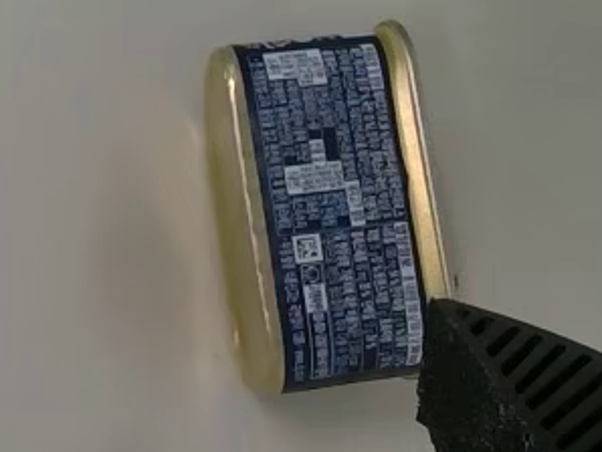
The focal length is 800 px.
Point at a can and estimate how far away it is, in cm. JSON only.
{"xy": [332, 214], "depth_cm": 20.6}
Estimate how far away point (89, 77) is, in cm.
25.1
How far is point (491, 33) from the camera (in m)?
0.278
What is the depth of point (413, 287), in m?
0.208
